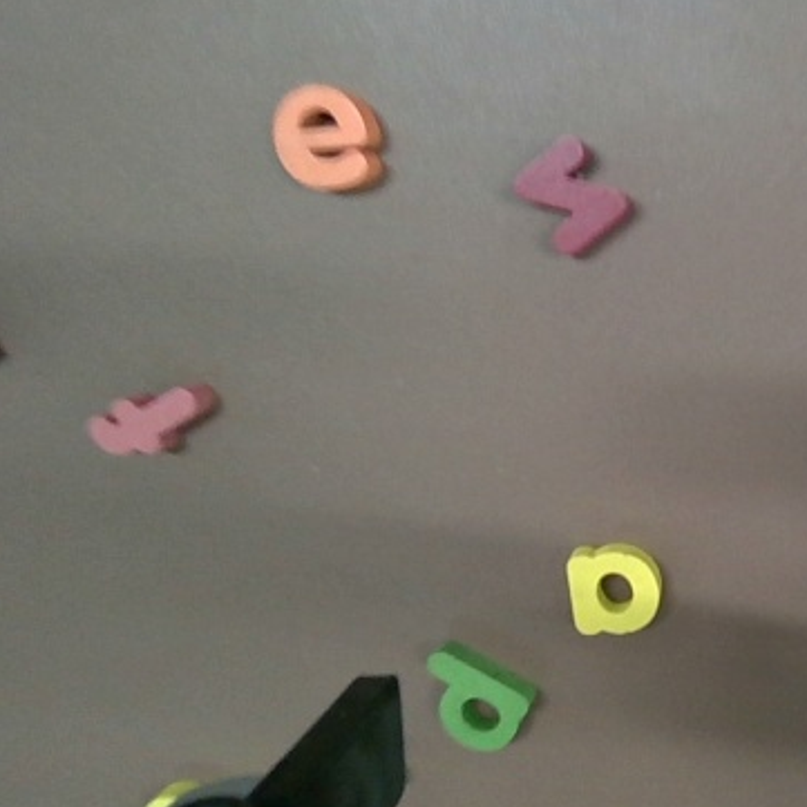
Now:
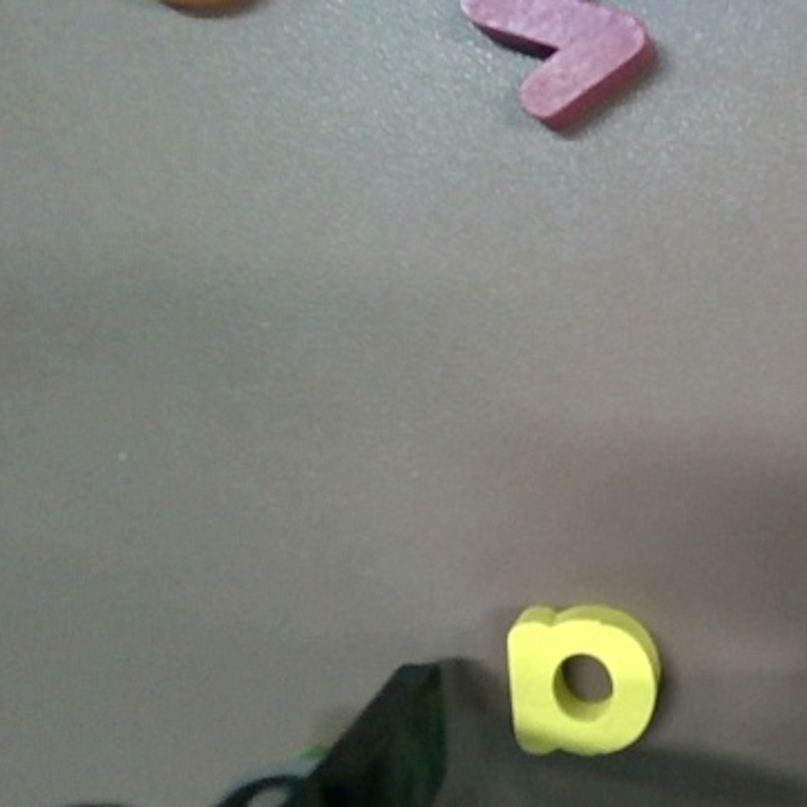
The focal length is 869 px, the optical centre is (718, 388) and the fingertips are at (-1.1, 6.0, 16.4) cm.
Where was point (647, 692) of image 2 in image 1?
[654, 596]
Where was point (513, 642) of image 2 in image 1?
[569, 568]
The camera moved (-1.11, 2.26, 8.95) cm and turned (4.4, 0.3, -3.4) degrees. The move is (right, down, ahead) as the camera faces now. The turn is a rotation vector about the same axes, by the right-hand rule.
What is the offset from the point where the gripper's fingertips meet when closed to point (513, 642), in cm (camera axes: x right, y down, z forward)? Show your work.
Match in image 1: (569, 568)
Lens distortion: small
With the camera's turn undone = (569, 568) rotated by (-4.4, -0.3, 3.4) degrees = (549, 629)
Parallax in x = 549 - 513 = 36 px
Pixels from centre = 549 - 718 = -169 px
Depth = (focal length · move right - pixels from centre · move ahead) / parallax = (869 · (-1.11) - (-169) · 8.95) / 36 = (-964.59 - (-1512.55)) / 36 = 547.96 / 36 = 15.2 cm
Right of the camera = (x - centre x) · depth / focal length = (513 - 718) · 15.2 / 869 = -3.6 cm
Down from the camera = (y - centre y) · depth / focal length = (642 - 388) · 15.2 / 869 = 4.4 cm
Offset = (right, down, depth) - fingertips = (-3.6, 4.4, 15.2) - (-1.1, 6.0, 16.4) = (-2.5, -1.6, -1.2) cm
Would closing now pinch that exact spot? maybe
